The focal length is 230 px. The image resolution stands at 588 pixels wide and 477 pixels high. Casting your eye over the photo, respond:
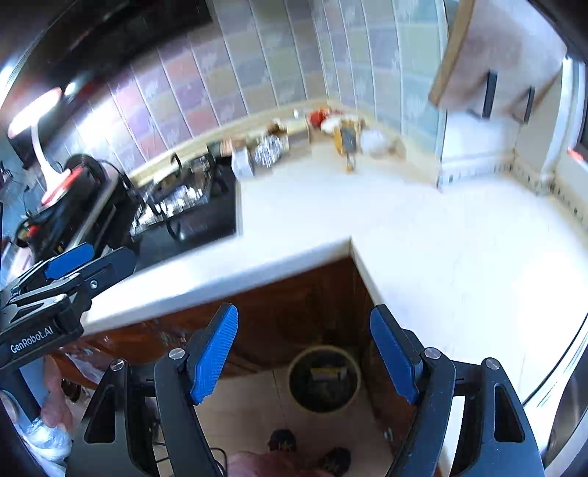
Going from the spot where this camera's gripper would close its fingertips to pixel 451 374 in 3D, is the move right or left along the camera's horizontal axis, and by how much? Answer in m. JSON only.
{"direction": "right", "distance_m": 0.049}

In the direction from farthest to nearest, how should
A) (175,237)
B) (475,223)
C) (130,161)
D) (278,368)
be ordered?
(278,368) → (130,161) → (175,237) → (475,223)

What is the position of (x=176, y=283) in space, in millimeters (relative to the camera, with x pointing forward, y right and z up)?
(316, -197, -54)

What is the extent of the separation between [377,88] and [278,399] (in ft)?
3.596

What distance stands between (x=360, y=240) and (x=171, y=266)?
0.307m

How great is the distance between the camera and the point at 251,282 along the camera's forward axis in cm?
33.2

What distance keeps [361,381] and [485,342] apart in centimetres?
58.4

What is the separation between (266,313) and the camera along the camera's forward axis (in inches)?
17.84

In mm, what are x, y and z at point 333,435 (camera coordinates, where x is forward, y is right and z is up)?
(663, 122, -725)

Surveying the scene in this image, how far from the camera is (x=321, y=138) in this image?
51.6cm

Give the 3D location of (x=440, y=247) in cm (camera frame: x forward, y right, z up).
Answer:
(27.3, 18.9, 0.2)

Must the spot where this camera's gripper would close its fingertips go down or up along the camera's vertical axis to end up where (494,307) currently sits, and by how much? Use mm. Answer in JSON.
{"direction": "down", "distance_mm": 36}

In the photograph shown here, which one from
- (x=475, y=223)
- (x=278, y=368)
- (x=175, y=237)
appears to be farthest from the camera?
(x=278, y=368)

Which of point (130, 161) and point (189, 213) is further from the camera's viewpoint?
point (130, 161)

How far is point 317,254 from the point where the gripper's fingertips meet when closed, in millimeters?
196

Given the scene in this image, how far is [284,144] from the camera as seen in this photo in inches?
19.67

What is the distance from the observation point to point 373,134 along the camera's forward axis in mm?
392

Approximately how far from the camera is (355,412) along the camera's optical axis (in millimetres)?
704

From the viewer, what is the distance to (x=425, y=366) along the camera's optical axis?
0.217 ft

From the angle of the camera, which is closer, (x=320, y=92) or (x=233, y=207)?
(x=233, y=207)

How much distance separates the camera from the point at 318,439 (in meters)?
0.659

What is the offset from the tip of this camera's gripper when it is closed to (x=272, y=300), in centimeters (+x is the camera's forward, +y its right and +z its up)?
(27.7, -5.5, -5.6)

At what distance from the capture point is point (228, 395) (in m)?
0.837

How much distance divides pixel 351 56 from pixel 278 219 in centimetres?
44.9

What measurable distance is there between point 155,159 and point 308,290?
0.699 metres

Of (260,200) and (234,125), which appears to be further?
(234,125)

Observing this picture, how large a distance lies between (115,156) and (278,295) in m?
0.781
